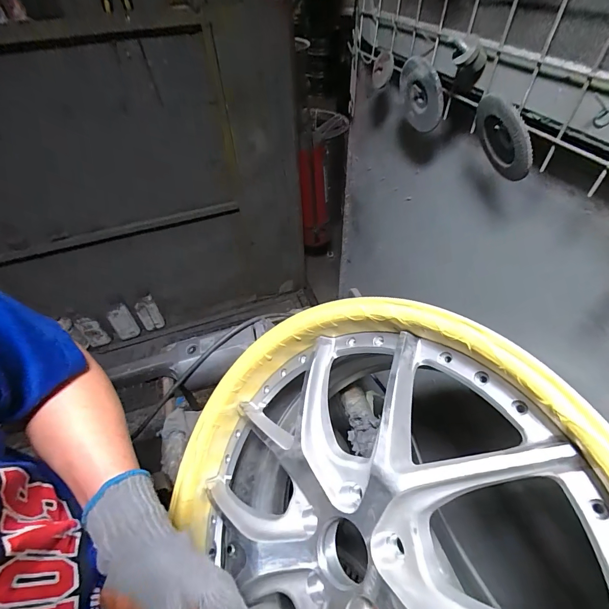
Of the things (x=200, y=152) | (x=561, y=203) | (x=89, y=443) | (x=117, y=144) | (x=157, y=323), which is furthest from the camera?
(x=157, y=323)

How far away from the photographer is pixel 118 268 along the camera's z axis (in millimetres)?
1679

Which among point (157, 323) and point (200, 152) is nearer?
point (200, 152)

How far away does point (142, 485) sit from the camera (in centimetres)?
28.5

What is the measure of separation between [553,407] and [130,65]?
1.174 meters

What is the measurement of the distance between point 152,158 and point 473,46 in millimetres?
1000

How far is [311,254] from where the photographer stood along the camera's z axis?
74.66 inches

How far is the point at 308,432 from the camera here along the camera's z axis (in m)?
0.390

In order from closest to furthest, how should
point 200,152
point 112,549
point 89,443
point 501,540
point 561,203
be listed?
point 112,549 → point 89,443 → point 561,203 → point 501,540 → point 200,152

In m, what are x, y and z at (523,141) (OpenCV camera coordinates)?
(0.222, -0.166, 0.340)

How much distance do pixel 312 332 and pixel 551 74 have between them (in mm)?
367

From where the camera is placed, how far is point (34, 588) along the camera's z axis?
0.728ft

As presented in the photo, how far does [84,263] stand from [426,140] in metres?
1.698

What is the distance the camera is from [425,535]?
31.2cm

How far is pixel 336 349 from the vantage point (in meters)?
0.439

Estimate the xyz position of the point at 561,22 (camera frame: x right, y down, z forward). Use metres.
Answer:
(0.237, -0.260, 0.309)

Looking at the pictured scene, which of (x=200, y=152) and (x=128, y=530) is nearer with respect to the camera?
(x=128, y=530)

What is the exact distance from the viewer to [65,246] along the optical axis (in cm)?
116.5

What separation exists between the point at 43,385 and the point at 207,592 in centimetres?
22.2

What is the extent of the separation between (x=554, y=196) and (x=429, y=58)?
0.253 metres

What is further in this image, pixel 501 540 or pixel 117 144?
pixel 117 144

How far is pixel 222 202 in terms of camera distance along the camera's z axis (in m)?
1.275

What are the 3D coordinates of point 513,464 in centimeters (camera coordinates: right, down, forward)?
(16.2, 12.4, 25.9)
